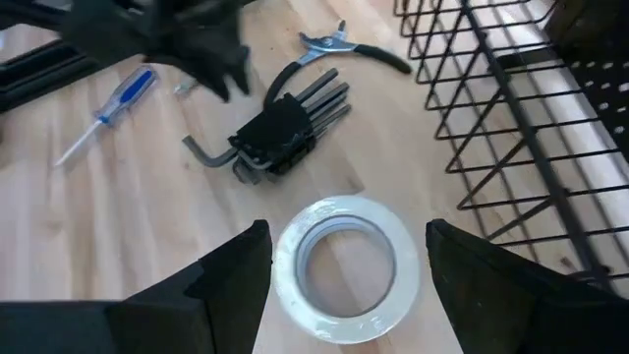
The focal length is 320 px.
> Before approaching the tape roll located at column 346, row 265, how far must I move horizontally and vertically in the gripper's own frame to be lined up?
1.3 cm to the right, 11.9 cm down
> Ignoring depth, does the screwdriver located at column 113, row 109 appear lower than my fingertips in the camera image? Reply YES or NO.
NO
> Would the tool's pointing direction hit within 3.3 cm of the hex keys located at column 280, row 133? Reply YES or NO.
NO
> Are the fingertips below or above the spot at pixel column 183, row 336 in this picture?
above
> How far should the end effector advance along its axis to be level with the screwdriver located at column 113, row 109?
~29.9 cm
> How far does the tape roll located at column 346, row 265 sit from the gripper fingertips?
~18.8 cm
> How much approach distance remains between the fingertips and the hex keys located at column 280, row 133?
~22.0 cm
